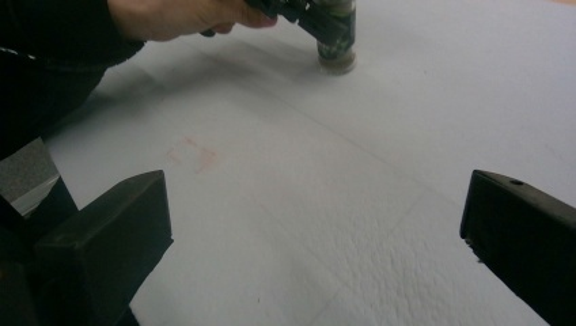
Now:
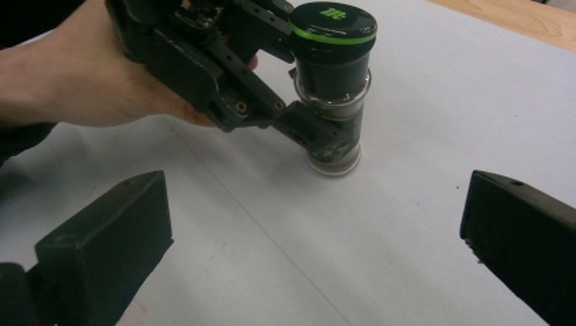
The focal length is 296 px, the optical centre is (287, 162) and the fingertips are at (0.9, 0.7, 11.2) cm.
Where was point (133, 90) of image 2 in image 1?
[209, 1]
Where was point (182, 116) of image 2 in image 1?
[240, 18]
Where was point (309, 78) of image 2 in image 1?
out of view
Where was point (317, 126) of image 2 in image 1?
[327, 17]
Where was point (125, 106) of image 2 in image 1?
[203, 13]
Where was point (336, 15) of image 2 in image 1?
out of view
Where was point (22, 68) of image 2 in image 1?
out of view
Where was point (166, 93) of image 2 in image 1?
[230, 2]
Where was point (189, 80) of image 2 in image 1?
out of view
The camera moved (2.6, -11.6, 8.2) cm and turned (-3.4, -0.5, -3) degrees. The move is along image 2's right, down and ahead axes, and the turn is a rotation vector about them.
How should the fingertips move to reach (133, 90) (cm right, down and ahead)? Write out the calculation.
In image 1: (209, 1)
Lens distortion: small
Without the rotation = (209, 1) rotated by (3.4, 0.5, 3) degrees = (218, -26)
Disparity in y = -26 − 90 = -116 px
Pixels from centre = -26 − 162 = -188 px
Depth = (focal length × move down − pixels from centre × move ahead) ÷ disparity = (296 × (-11.6) − (-188) × 8.2) ÷ (-116) = (-3433.6 − (-1541.6)) ÷ (-116) = -1892 ÷ (-116) = 16.3 cm
Right of the camera = (x − centre x) × depth ÷ focal length = (133 − 287) × 16.3 ÷ 296 = -8.5 cm
Down from the camera = (y − centre y) × depth ÷ focal length = (90 − 162) × 16.3 ÷ 296 = -4.0 cm
From the fingertips = (right, down, depth) − fingertips = (-8.5, -4.0, 16.3) − (0.9, 0.7, 11.2) = (-9.4, -4.7, 5.1) cm
Between the fingers? no
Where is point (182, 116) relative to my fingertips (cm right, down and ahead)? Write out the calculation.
In image 1: (240, 18)
Lens distortion: small
Without the rotation = (240, 18) rotated by (3.4, 0.5, 3) degrees = (249, -6)
Disparity in y = -6 − 116 = -122 px
Pixels from centre = -6 − 162 = -168 px
Depth = (focal length × move down − pixels from centre × move ahead) ÷ disparity = (296 × (-11.6) − (-168) × 8.2) ÷ (-122) = (-3433.6 − (-1377.6)) ÷ (-122) = -2056 ÷ (-122) = 16.9 cm
Right of the camera = (x − centre x) × depth ÷ focal length = (182 − 287) × 16.9 ÷ 296 = -6.0 cm
Down from the camera = (y − centre y) × depth ÷ focal length = (116 − 162) × 16.9 ÷ 296 = -2.6 cm
From the fingertips = (right, down, depth) − fingertips = (-6.0, -2.6, 16.9) − (0.9, 0.7, 11.2) = (-6.9, -3.3, 5.7) cm
Between the fingers? no
